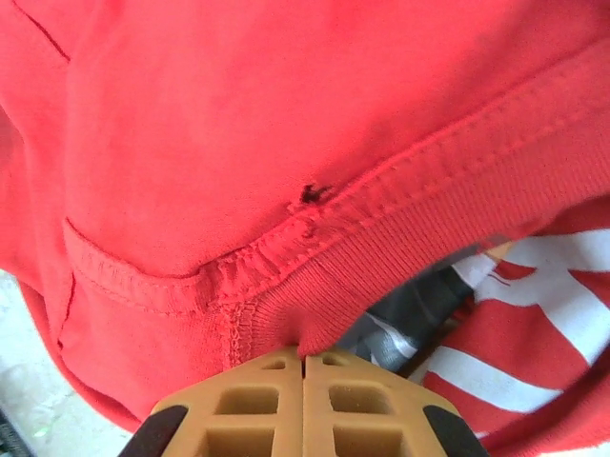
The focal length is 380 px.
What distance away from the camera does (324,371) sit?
0.249 feet

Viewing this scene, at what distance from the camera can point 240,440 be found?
0.198ft

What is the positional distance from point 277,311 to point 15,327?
0.332m

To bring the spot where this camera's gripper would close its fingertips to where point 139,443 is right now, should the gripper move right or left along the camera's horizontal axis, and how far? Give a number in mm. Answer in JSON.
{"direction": "left", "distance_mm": 25}

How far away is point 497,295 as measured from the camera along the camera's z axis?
95 millimetres

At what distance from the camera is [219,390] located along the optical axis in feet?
0.227

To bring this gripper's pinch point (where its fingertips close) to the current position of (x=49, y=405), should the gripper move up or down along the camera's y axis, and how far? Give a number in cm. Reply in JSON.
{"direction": "down", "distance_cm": 10.7}

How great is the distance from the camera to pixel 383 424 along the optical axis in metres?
0.059

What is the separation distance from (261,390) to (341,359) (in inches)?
0.76

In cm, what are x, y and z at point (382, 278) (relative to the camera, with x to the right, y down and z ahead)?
(1.7, 1.1, 8.1)

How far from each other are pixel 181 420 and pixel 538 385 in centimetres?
8.0

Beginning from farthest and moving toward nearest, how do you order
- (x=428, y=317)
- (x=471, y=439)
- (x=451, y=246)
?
(x=428, y=317) → (x=451, y=246) → (x=471, y=439)

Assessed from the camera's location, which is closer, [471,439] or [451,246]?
[471,439]

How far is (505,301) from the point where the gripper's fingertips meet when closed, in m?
0.053

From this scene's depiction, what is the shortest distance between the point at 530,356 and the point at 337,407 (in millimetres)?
50

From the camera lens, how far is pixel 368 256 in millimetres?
80

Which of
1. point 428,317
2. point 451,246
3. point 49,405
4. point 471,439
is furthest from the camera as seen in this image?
point 49,405

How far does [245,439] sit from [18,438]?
39.5 centimetres

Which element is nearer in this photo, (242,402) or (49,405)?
(242,402)

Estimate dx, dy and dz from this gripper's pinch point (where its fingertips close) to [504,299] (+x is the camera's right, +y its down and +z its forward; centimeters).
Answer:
(5.0, -1.5, 0.0)

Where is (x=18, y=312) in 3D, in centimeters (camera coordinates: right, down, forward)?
(-23.3, 7.1, 30.5)

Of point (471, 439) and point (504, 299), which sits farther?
point (504, 299)

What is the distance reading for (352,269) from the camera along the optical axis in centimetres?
8.0

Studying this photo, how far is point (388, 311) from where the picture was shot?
0.326ft

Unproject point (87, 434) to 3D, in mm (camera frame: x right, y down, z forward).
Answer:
(-153, 148, 265)

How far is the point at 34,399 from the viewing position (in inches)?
12.11
